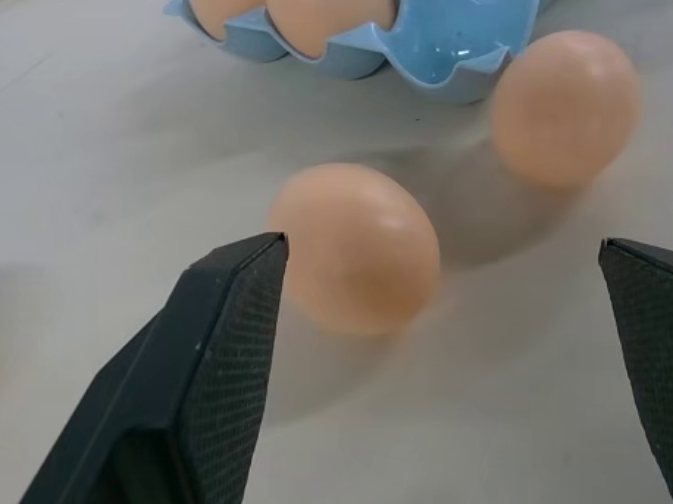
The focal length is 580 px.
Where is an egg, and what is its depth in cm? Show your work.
Position in the image: (569, 99)
Endpoints: (508, 165), (623, 51)
Size in pixels = sqrt((623 - 508)**2 + (165 - 51)**2) = 162 px
Actual size ~ 4.5 cm
Distance from the camera = focal length * actual size / size in pixels = 580 * 4.5 / 162 = 16.1 cm
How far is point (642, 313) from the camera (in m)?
0.088
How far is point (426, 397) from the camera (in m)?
0.140
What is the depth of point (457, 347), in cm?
14.9
